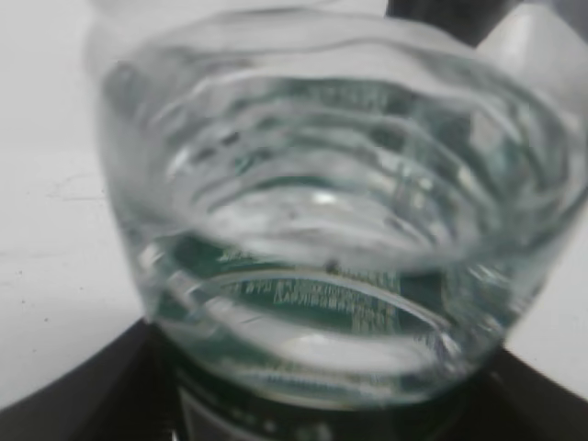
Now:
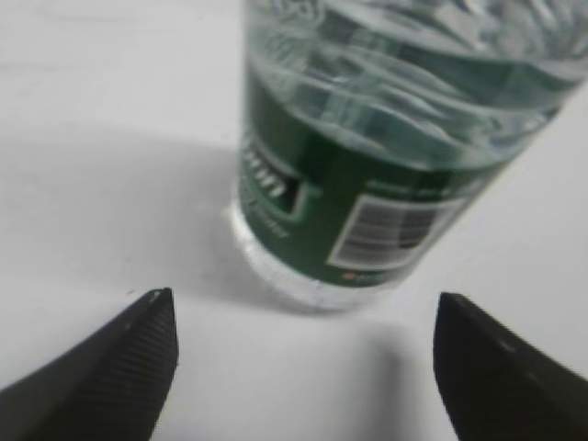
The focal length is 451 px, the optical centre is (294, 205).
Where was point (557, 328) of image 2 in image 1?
out of view
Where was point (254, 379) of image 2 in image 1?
out of view
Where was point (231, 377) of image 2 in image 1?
out of view
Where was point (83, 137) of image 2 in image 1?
[52, 327]
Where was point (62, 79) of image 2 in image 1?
[47, 261]
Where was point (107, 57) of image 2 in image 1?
[101, 234]
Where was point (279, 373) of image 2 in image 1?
out of view
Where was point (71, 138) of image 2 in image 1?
[39, 328]
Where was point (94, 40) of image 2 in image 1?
[91, 218]
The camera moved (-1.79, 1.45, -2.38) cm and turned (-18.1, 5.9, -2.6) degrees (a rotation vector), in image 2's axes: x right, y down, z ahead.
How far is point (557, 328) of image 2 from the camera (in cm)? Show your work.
Same point in image 1: out of view, so can't triangulate
Estimated depth ≈ 15.7 cm
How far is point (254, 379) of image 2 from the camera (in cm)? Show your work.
Same point in image 1: out of view, so can't triangulate
Estimated depth ≈ 13.3 cm
